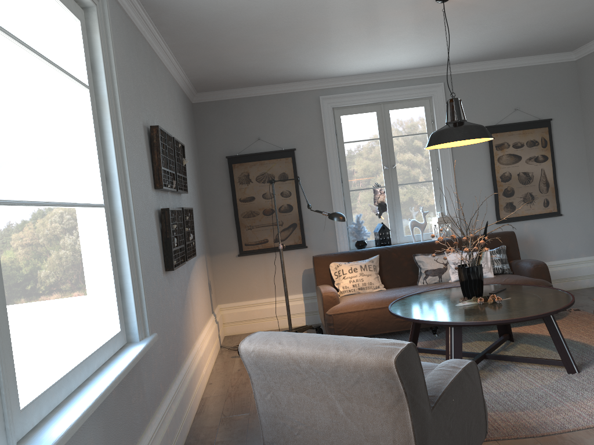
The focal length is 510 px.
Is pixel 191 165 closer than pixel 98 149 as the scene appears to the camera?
No

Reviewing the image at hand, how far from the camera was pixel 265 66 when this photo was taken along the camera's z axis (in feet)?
16.3

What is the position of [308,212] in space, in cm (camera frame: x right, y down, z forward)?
(13, -7, 587)

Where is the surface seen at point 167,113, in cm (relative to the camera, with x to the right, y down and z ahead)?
(-105, -85, 416)

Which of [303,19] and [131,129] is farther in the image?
[303,19]

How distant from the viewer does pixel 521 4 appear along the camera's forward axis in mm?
4115

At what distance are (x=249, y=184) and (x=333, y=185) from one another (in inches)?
37.8

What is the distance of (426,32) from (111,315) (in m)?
3.58

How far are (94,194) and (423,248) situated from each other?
3.65 m

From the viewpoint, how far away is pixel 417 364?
75.7 inches

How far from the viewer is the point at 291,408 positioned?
2.20 metres

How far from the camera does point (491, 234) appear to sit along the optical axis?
5391mm

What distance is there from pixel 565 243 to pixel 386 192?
7.22 feet

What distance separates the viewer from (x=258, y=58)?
4.71 metres

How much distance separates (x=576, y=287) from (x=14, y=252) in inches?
752

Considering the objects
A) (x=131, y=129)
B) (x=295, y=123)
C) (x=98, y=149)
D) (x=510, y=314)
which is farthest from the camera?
(x=295, y=123)

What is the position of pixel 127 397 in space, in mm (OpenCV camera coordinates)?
(-756, 794, 2292)

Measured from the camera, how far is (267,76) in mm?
5379

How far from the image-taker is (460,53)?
17.7 feet

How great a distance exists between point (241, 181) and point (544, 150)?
11.5ft

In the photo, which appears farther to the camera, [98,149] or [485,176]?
[485,176]

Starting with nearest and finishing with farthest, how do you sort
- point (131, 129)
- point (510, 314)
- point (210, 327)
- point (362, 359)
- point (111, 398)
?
point (362, 359), point (111, 398), point (131, 129), point (510, 314), point (210, 327)

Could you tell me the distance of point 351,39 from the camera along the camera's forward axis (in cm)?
447
